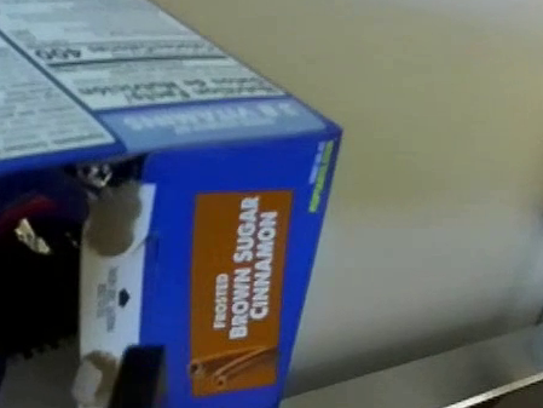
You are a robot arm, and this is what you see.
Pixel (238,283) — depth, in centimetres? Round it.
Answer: approximately 20 centimetres
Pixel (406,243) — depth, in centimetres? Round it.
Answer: approximately 49 centimetres
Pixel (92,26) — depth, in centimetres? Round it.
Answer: approximately 22 centimetres
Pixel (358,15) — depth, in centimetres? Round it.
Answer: approximately 38 centimetres
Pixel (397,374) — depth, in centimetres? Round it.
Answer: approximately 49 centimetres
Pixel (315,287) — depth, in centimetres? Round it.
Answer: approximately 46 centimetres
